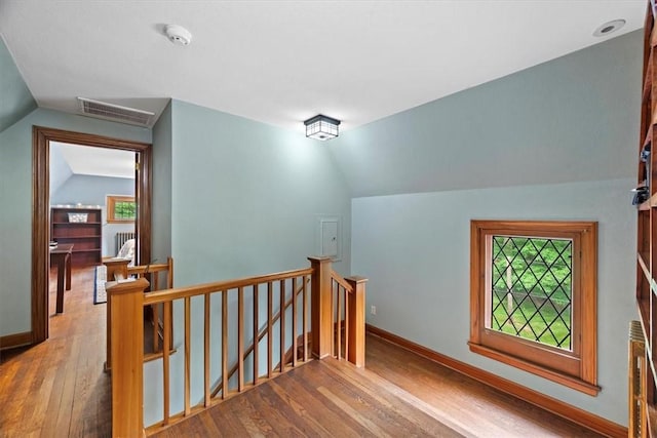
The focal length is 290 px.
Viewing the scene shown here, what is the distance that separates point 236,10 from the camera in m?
1.50

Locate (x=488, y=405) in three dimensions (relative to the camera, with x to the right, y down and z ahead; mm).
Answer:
(1517, 1775, 2750)

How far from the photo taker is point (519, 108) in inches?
90.7

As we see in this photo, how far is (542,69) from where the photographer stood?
6.61 ft

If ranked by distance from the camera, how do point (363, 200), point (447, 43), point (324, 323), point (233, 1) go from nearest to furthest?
point (233, 1)
point (447, 43)
point (324, 323)
point (363, 200)

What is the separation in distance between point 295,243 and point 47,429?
2548 mm

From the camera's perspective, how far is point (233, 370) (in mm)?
2912

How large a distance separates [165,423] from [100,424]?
58 cm

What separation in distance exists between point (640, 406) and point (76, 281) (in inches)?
307

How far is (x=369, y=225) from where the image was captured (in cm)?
443

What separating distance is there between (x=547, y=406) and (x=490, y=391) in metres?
0.47

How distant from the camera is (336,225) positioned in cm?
435

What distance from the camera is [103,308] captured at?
418 cm

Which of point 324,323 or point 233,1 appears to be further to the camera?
point 324,323

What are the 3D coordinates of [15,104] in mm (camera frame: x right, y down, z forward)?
(-2643, -972, 2447)

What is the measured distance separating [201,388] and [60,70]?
2.99m

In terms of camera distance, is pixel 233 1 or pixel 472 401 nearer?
pixel 233 1

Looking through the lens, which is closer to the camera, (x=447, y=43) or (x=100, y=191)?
(x=447, y=43)

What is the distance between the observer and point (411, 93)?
2.48 meters

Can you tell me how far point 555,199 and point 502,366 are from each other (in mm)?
1771

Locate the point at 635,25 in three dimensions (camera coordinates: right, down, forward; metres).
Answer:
(1.66, -1.05, 1.57)

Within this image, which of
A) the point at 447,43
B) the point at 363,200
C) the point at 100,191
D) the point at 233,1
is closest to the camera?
the point at 233,1

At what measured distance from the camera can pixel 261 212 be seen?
3373 millimetres
